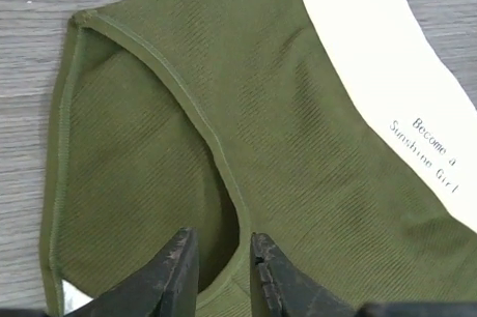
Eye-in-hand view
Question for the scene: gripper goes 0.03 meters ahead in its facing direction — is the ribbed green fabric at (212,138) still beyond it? Yes.
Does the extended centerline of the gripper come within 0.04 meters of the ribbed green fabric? Yes.
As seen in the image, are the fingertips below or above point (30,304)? Above.
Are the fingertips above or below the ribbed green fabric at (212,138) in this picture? Below.
